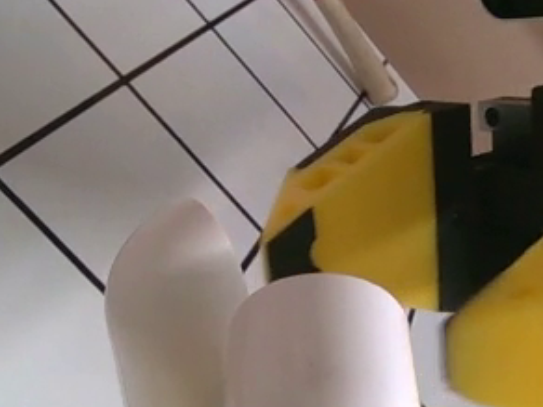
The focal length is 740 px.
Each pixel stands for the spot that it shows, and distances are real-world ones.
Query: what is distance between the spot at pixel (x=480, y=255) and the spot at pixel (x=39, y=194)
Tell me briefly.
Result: Roughly 165 mm.
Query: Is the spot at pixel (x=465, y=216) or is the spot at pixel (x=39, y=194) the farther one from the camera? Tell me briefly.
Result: It's the spot at pixel (x=39, y=194).
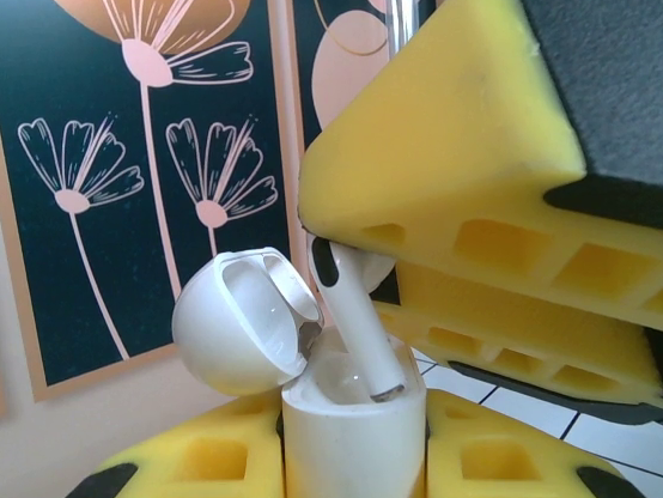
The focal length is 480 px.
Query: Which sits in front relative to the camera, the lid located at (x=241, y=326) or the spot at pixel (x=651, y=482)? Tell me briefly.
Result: I'd say the lid located at (x=241, y=326).
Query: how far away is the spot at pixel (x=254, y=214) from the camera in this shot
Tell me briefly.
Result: About 600 mm.
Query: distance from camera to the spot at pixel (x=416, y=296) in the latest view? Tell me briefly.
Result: It's roughly 82 mm from the lens.
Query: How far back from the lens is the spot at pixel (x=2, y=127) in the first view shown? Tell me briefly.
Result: The depth is 286 mm.
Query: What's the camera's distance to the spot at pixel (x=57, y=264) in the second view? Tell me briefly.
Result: Approximately 440 mm.
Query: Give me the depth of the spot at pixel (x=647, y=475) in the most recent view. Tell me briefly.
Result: I'd estimate 411 mm.
